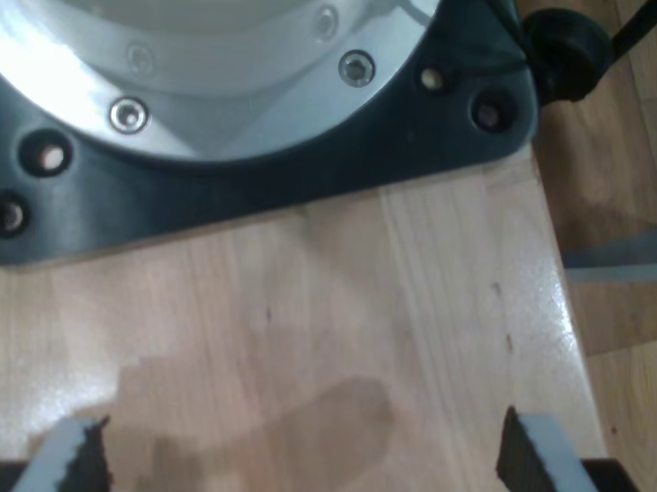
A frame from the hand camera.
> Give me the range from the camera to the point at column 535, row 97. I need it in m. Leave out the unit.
0.179
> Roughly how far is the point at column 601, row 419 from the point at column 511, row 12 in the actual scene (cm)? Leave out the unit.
10.7
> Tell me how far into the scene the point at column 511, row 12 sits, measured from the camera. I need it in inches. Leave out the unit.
7.0
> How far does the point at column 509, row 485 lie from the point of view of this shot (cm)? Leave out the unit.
12.3
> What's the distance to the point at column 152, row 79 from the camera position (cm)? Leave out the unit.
12.2
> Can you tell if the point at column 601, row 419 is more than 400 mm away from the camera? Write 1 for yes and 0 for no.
0
